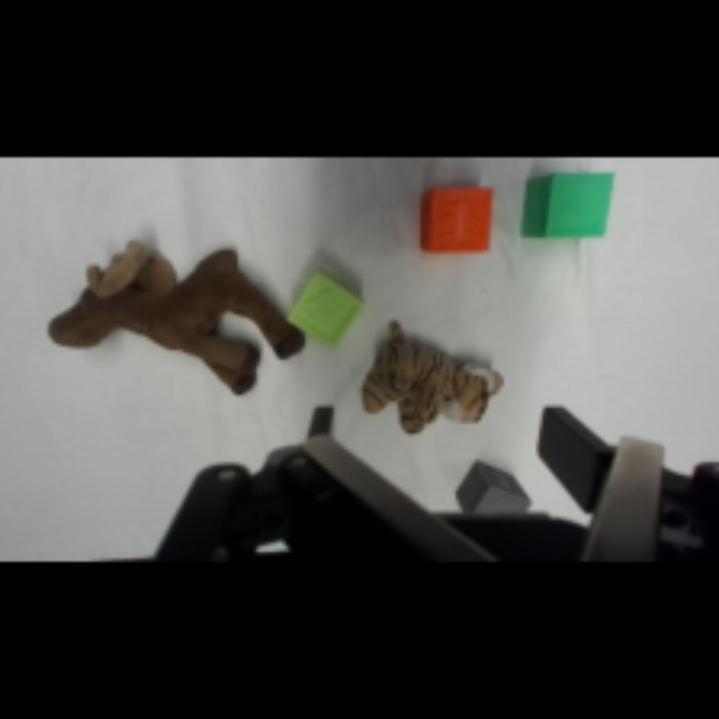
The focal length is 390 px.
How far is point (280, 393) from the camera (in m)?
0.44
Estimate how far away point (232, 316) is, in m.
0.41
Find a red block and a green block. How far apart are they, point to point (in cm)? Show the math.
Red block: pixel (457, 219), depth ≈ 34.4 cm
Green block: pixel (569, 203), depth ≈ 34.3 cm
Difference in the image plane ≈ 10.0 cm
Depth difference = 34.4 − 34.3 = 0.1 cm
Straight-line distance = √(difference in the image plane² + depth difference²) = √(10.0² + 0.1²) = 10.0 cm
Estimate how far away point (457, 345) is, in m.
0.43
